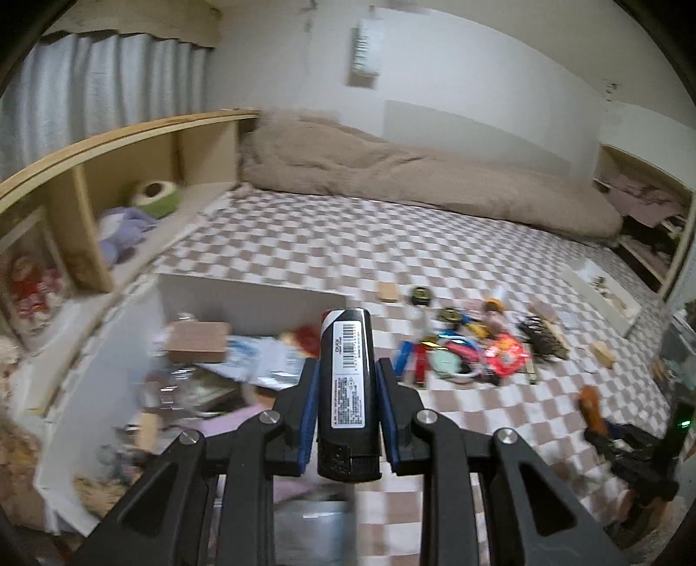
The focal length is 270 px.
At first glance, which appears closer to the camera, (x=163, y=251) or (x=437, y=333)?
(x=437, y=333)

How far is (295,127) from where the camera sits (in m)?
0.848

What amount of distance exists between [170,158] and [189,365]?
3.024ft

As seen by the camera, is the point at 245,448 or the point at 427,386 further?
the point at 427,386

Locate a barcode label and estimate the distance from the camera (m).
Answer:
[348, 383], 0.106 m

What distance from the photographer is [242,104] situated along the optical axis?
3.127 feet

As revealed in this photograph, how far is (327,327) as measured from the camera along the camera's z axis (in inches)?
4.95

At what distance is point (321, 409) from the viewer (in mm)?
101

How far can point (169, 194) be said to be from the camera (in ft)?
1.932

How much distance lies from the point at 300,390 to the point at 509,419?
1.175 feet

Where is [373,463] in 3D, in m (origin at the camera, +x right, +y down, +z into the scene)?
(0.011, 0.062, 0.087)

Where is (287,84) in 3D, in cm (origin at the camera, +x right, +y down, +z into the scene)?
(-26.5, -98.2, 90.9)

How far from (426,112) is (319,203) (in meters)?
0.734

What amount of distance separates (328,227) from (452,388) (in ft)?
1.716

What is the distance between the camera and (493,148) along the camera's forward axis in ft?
3.415

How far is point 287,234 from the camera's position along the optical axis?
0.649 m

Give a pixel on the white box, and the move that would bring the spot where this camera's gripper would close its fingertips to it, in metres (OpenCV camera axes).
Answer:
[244, 292], offset (-0.122, -0.043, 0.177)

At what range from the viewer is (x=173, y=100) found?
26.26 inches

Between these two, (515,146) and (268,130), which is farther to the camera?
(515,146)
